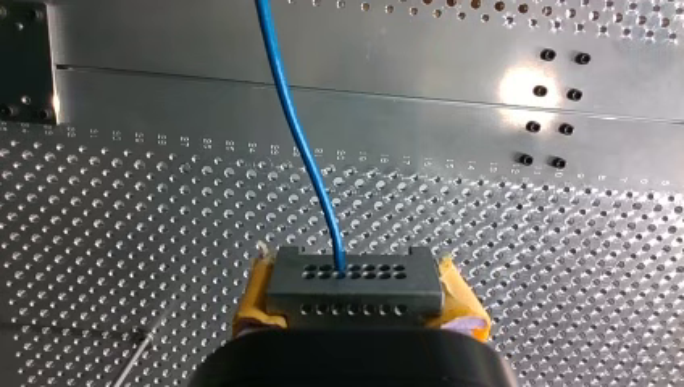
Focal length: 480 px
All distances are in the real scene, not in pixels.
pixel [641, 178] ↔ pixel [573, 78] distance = 0.116 meters
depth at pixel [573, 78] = 0.419 meters
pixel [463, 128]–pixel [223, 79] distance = 0.214 meters
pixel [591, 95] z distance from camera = 0.423 meters
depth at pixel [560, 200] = 0.453 meters
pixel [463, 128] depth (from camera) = 0.432 meters
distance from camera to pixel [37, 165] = 0.440 meters
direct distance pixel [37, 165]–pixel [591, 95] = 0.494 meters
